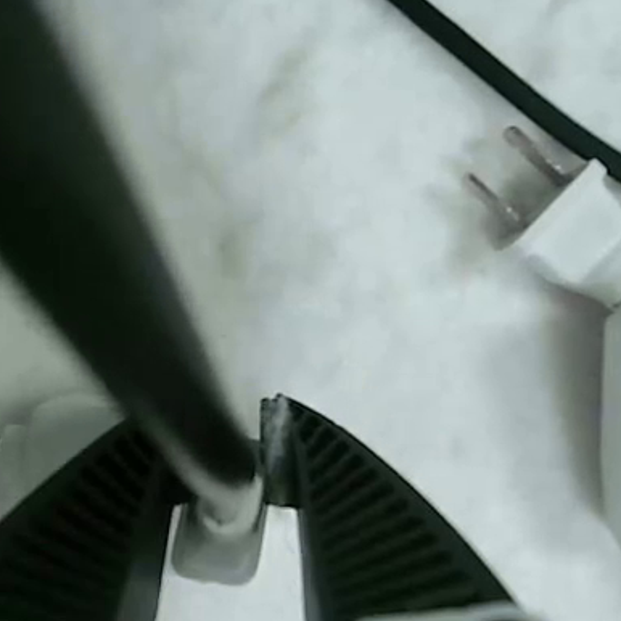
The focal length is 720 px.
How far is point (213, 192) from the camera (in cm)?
15.3
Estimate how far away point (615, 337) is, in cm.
13.5
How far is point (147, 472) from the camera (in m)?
0.11
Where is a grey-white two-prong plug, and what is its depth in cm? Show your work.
Position in the image: (575, 237)
Opposite edges: (520, 258), (616, 200)
Apparent span = sqrt((616 - 520)**2 + (258 - 200)**2) = 112 px
Real span ~ 2.0 cm
Distance = focal length * real span / apparent span = 720 * 2.0 / 112 = 12.9 cm
